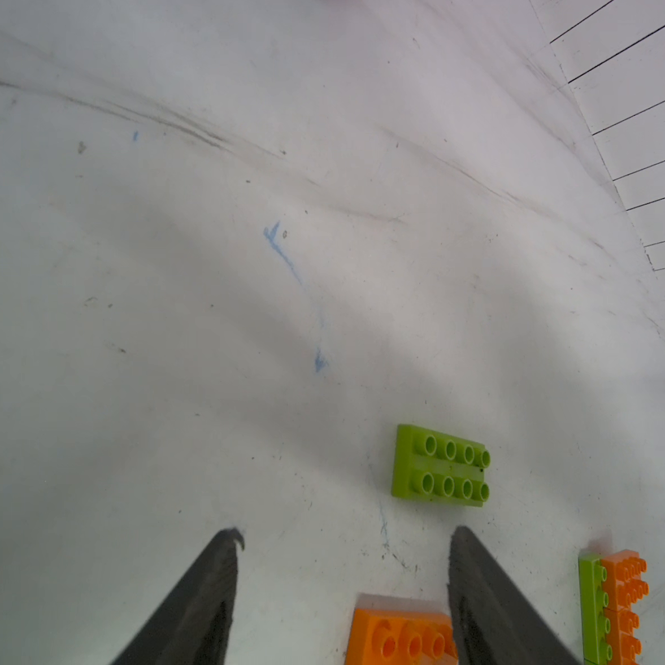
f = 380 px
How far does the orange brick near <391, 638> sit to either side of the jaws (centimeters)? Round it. 3 centimeters to the right
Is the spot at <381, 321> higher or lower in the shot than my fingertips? higher
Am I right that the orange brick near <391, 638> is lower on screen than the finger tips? yes
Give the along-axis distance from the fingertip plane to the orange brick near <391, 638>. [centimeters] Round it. 2 centimeters
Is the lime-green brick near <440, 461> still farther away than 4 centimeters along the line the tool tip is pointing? yes
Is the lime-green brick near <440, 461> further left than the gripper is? no
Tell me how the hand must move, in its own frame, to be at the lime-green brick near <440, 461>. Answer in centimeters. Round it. 6 centimeters to the right, 5 centimeters down and 8 centimeters forward
